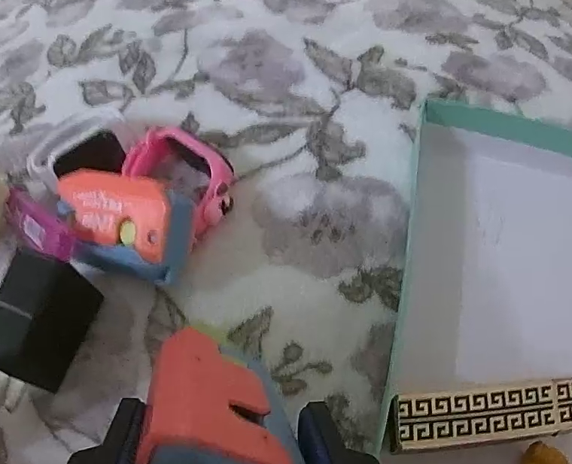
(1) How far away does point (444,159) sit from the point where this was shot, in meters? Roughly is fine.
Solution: About 0.23 m.
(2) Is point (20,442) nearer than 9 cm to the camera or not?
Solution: No
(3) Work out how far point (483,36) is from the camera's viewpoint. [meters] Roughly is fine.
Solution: Approximately 0.29 m.
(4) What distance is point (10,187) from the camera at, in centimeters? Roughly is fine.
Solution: Its depth is about 24 cm.
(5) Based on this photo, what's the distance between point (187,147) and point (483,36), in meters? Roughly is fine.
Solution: I get 0.23 m.
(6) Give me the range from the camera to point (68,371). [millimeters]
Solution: About 181 mm from the camera.
